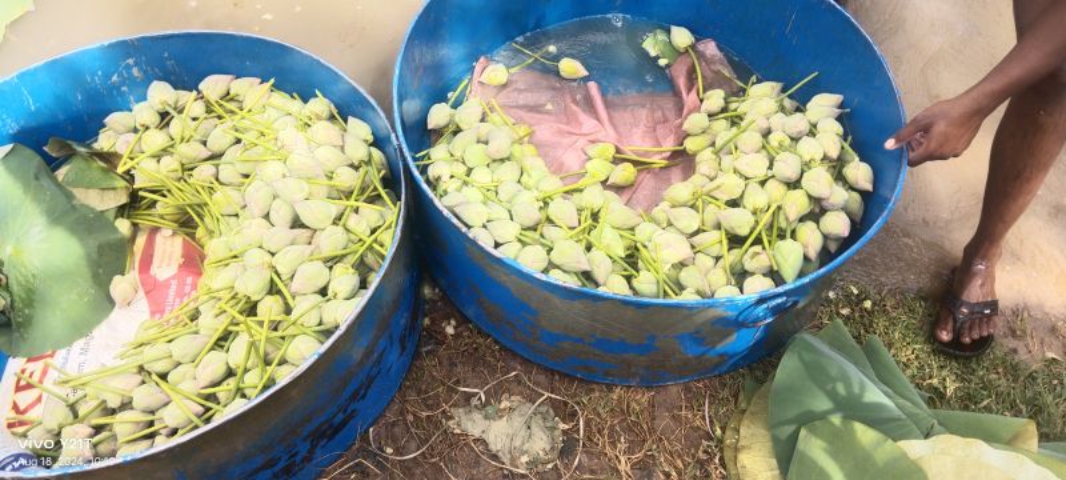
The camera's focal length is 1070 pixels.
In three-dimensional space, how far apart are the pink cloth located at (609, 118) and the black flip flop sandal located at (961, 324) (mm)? 800mm.
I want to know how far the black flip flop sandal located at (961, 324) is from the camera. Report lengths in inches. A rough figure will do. 82in.
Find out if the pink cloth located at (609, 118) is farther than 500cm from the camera No.
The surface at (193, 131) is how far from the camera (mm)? 1939mm.
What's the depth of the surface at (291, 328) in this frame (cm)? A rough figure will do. 171cm.
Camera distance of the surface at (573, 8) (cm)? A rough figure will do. 231cm.
